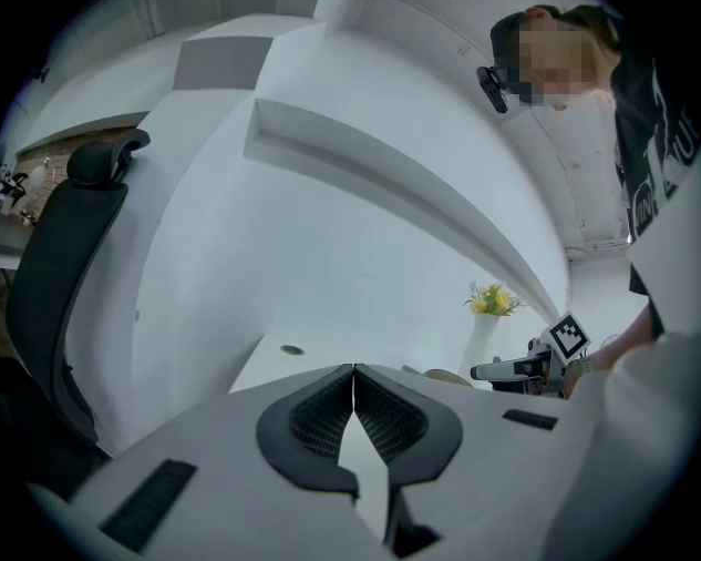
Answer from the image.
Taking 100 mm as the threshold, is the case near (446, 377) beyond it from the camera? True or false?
True.
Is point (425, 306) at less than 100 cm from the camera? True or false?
True.
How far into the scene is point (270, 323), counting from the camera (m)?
Roughly 0.495 m from the viewpoint.
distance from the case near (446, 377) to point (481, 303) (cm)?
About 24.6 cm apart.
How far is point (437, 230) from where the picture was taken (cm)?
Roughly 76.3 cm.
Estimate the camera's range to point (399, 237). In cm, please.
Maybe 67.6 cm.
